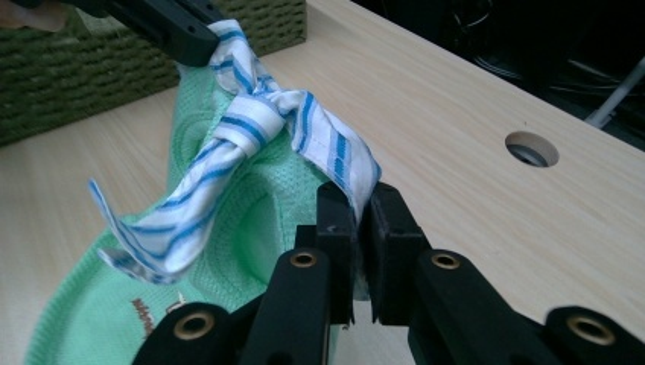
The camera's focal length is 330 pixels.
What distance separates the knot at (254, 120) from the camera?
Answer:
9.8 cm.
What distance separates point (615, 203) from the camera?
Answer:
27.9 cm.
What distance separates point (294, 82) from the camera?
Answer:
37.1 cm.
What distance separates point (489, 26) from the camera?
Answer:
145.5 cm.
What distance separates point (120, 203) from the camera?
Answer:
26.3 cm.
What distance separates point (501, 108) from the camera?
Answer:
35.5 cm.
